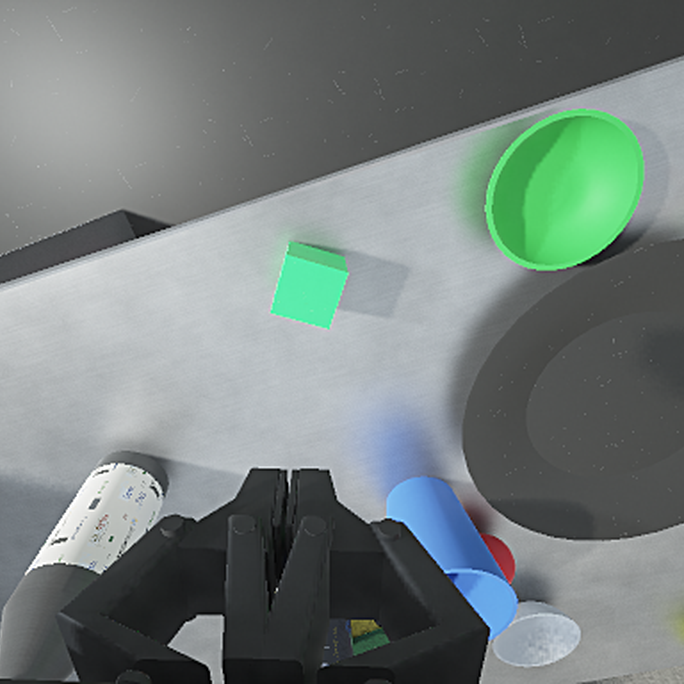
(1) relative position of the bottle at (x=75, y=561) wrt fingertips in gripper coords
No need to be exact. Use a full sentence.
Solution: The move that takes the tool tip to the bottle at (x=75, y=561), in its own frame, is 13 cm to the left, 13 cm down and 9 cm forward.
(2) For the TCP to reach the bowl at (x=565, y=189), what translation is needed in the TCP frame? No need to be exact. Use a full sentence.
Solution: The move that takes the tool tip to the bowl at (x=565, y=189), in its own frame, is 14 cm to the right, 6 cm up and 18 cm forward.
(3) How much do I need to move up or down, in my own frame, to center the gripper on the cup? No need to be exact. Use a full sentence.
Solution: From the hand camera's perspective, the cup is offset from the gripper centerline by 15 cm down.
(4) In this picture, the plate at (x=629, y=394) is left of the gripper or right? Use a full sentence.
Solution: Measured against the claw, the plate at (x=629, y=394) lies right.
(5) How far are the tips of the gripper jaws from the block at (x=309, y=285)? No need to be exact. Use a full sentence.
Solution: Measured from the fingertips, the block at (x=309, y=285) is 15 cm away.
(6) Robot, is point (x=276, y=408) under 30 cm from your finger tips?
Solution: yes
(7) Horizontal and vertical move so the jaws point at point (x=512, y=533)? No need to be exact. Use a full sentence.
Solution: To face point (x=512, y=533) head-on, the hand should translate 17 cm to the right and 22 cm down.
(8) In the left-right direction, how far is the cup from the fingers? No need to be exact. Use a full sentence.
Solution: Lining my fingers up with the cup takes a sideways move of 9 cm to the right.
